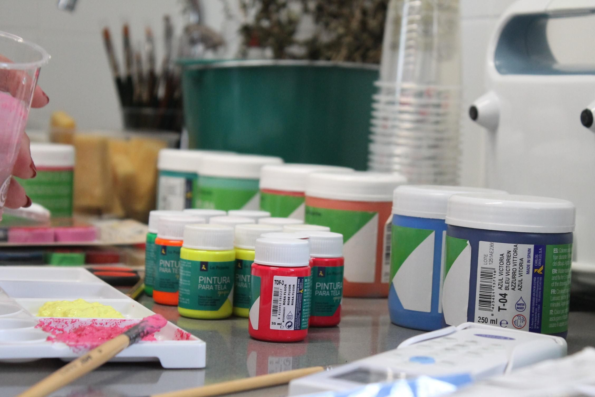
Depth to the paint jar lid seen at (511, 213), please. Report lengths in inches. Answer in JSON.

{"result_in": 26.8}

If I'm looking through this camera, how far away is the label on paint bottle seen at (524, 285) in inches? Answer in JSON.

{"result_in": 27.0}

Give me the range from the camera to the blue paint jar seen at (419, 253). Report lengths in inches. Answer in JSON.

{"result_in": 29.8}

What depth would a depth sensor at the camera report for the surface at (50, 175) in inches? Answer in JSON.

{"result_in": 42.2}

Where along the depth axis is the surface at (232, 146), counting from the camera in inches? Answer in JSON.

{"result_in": 43.9}

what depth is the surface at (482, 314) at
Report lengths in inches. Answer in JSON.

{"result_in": 27.3}

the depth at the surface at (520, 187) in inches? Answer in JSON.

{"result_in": 32.9}

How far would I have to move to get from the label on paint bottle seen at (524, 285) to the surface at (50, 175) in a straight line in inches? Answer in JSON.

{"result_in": 21.6}

